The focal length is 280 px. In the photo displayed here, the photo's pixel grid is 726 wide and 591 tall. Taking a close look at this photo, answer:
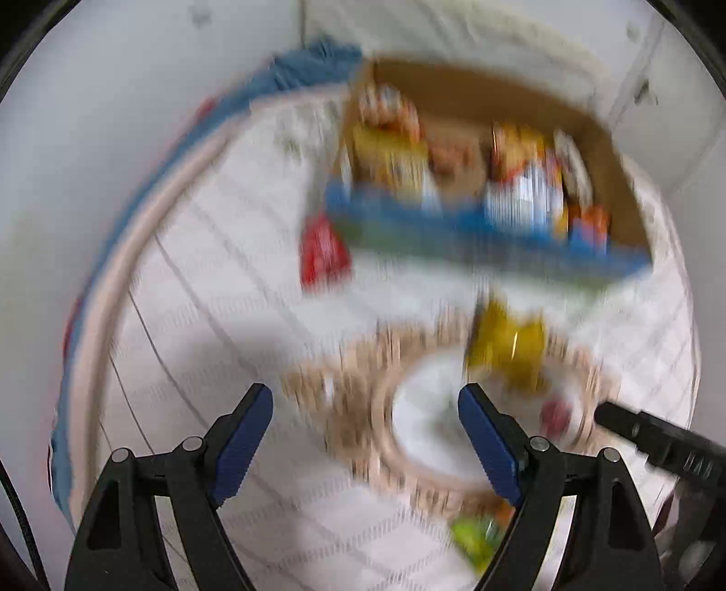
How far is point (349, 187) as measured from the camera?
276 mm

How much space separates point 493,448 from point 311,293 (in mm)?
216

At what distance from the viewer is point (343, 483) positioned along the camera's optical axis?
0.642 ft

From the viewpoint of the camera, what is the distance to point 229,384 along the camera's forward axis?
0.204m

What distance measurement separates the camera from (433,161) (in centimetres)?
31.9

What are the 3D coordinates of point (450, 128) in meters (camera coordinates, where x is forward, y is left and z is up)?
(0.354, -0.130, 0.253)

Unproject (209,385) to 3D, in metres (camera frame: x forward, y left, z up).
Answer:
(0.200, 0.129, -0.074)

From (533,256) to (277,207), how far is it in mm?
274

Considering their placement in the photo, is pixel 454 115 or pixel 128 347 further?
pixel 454 115

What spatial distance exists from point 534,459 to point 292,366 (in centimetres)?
19.9

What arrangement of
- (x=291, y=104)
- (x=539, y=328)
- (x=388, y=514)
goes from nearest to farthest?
1. (x=388, y=514)
2. (x=539, y=328)
3. (x=291, y=104)

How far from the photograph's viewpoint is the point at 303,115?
36.9 cm

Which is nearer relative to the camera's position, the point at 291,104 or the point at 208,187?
the point at 208,187

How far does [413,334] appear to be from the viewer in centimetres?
26.5

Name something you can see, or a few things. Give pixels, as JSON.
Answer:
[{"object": "cardboard box", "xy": [609, 149]}]

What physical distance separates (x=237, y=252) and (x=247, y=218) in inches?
1.94

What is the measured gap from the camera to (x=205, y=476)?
56 millimetres

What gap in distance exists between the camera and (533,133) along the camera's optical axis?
31.0cm
